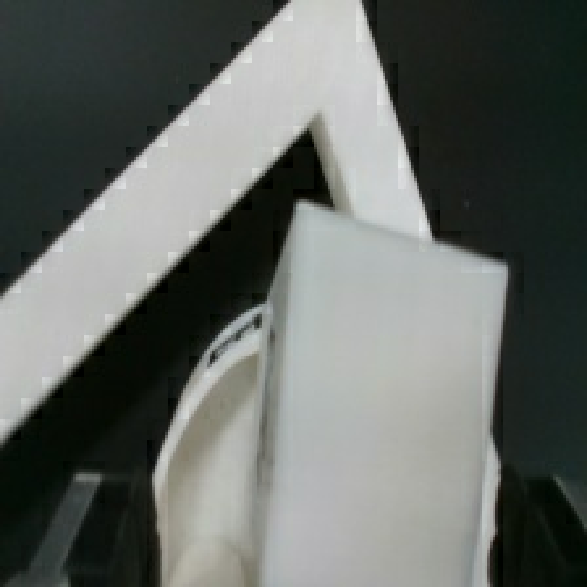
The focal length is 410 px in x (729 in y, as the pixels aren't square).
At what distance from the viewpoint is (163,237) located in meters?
0.13

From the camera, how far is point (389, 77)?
161mm

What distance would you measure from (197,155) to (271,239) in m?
0.04

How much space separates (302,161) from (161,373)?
0.233ft

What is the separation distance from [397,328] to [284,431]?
0.02 metres

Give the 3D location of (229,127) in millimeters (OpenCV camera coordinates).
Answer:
(-21, -28, 128)

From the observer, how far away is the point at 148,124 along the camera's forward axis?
153 millimetres

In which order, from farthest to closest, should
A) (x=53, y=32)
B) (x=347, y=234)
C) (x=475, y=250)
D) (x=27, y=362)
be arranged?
(x=475, y=250), (x=53, y=32), (x=27, y=362), (x=347, y=234)

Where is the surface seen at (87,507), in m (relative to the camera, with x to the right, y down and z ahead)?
(-0.037, 0.022, 0.073)

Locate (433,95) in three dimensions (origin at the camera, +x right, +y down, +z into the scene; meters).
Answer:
(0.054, -0.043, 0.164)

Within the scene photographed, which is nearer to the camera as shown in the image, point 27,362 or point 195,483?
point 27,362

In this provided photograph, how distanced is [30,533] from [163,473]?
2.70 inches

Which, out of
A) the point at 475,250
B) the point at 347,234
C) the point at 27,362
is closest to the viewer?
the point at 347,234

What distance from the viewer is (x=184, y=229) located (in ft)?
0.42

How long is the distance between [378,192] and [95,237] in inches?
3.45

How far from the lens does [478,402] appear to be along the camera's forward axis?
69 mm

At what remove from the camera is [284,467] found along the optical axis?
0.216 ft

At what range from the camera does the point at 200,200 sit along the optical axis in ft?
0.42

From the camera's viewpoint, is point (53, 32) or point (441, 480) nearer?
point (441, 480)

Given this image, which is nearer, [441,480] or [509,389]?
[441,480]

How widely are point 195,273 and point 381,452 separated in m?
0.11

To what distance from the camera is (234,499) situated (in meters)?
0.16

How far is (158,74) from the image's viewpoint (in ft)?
0.50
